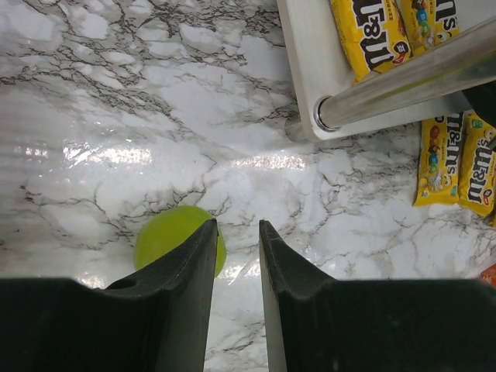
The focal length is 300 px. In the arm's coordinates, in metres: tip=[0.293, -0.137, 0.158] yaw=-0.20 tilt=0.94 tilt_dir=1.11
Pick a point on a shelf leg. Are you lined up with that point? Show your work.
Shelf leg: at (403, 82)
Going straight down, the gripper lands at: (199, 215)
Error right in the picture ≈ 0.096 m
Error up in the picture ≈ 0.080 m
Picture right, in the arm's axes = (cos(yaw), sin(yaw)) = (cos(-0.20), sin(-0.20)) = (0.980, -0.199)
Picture up, in the arm's axes = (-sin(yaw), cos(yaw)) = (0.199, 0.980)
Move = error right × picture right + error up × picture up = 0.096 × (0.980, -0.199) + 0.080 × (0.199, 0.980) = (0.110, 0.059) m
Target = tip + move = (0.293, -0.137) + (0.110, 0.059) = (0.403, -0.078) m
Length of the move = √(0.110² + 0.059²) = 0.125 m
Lined up (within 0.02 m)? 0.125 ≥ 0.02, so no
